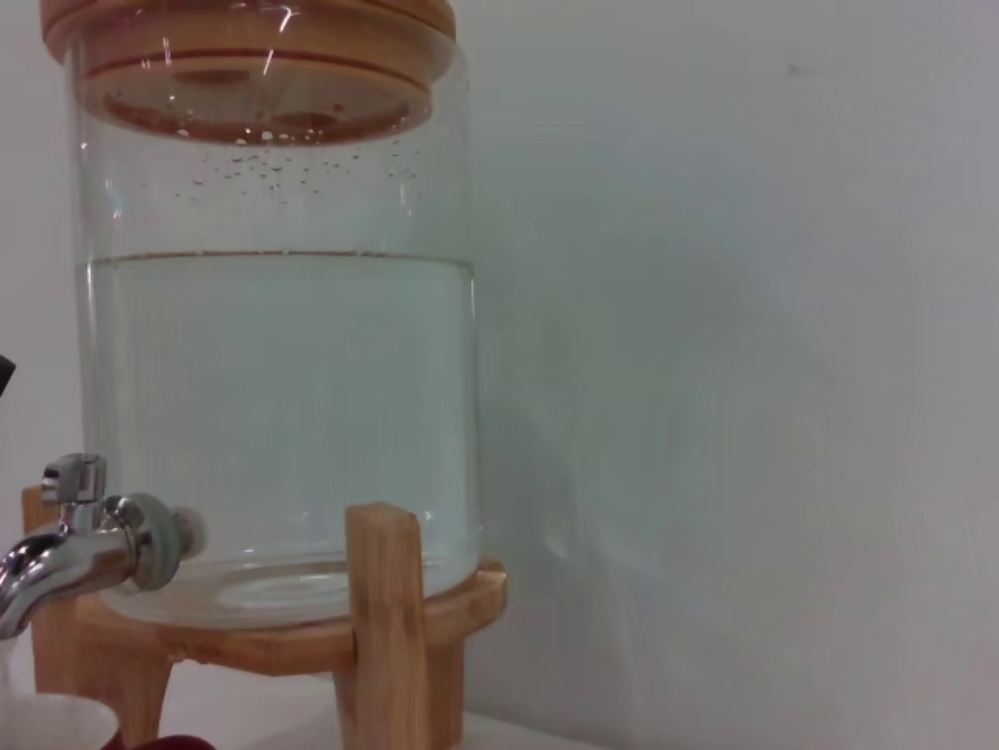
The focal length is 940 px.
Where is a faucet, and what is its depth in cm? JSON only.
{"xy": [105, 542], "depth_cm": 30.0}
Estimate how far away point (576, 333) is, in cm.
46.2
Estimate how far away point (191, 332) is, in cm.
31.6
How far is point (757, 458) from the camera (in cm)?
41.8
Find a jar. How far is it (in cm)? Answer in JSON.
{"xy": [272, 246], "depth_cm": 31.4}
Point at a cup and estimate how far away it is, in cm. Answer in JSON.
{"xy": [36, 722], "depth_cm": 28.0}
